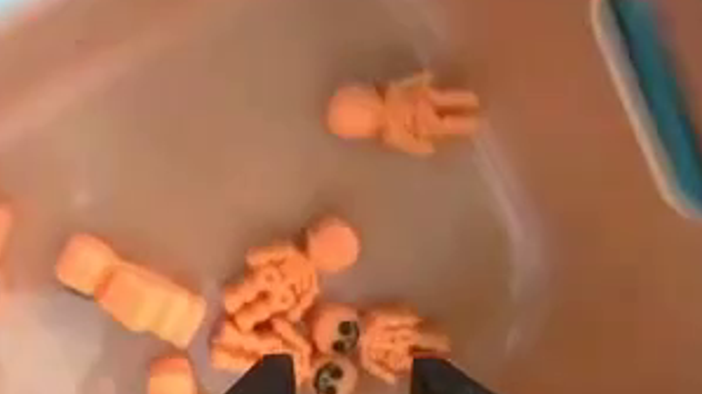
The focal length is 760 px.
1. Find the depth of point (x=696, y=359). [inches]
5.9 in.
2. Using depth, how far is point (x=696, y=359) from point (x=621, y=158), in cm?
4.2 cm.
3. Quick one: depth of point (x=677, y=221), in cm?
15.0 cm.
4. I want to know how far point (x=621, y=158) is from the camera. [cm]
15.7 cm.
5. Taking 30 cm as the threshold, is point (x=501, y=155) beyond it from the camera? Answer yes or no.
No.
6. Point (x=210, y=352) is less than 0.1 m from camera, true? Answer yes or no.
No.
